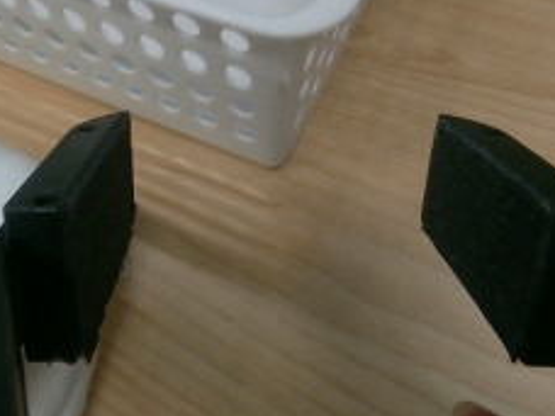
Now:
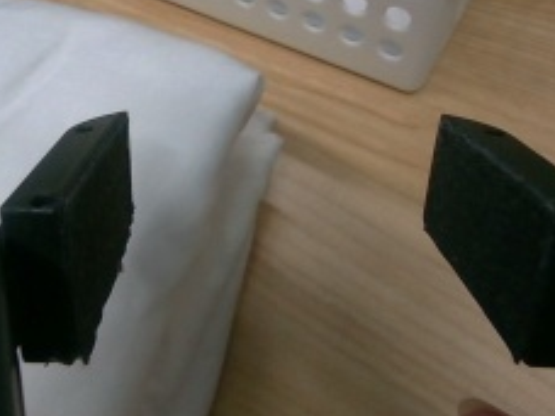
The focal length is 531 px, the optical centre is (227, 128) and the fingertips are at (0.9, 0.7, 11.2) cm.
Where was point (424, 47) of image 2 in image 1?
[272, 131]
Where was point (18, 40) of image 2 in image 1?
out of view
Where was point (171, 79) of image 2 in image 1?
out of view
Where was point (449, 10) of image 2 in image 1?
[284, 100]
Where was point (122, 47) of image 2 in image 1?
out of view
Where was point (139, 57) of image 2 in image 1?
out of view
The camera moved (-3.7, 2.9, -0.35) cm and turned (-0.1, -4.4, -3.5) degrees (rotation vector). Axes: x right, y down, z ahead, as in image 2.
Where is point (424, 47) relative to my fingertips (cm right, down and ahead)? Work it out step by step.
Same point in image 1: (272, 131)
Lens distortion: small
Without the rotation = (272, 131) rotated by (0.1, 4.4, 3.5) degrees = (313, 134)
Shift in x = 313 - 424 = -111 px
Pixels from centre = 313 - 227 = 86 px
Depth = (focal length * move right - pixels from centre * move ahead) / shift = (531 * (-3.7) - 86 * (-0.35)) / (-111) = (-1964.7 - (-30.1)) / (-111) = -1934.6 / (-111) = 17.4 cm
Right of the camera = (x - centre x) * depth / focal length = (424 - 227) * 17.4 / 531 = 6.5 cm
Down from the camera = (y - centre y) * depth / focal length = (47 - 128) * 17.4 / 531 = -2.7 cm
From the fingertips = (right, down, depth) - fingertips = (6.5, -2.7, 17.4) - (0.9, 0.7, 11.2) = (5.6, -3.4, 6.2) cm
Between the fingers? no
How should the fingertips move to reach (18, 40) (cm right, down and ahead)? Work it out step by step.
Same point in image 1: out of view, so can't triangulate
Estimated depth ≈ 15.1 cm
Right of the camera = (x - centre x) * depth / focal length = (18 - 227) * 15.1 / 531 = -5.9 cm
Down from the camera = (y - centre y) * depth / focal length = (40 - 128) * 15.1 / 531 = -2.5 cm
From the fingertips = (right, down, depth) - fingertips = (-5.9, -2.5, 15.1) - (0.9, 0.7, 11.2) = (-6.8, -3.2, 3.9) cm
Between the fingers? no
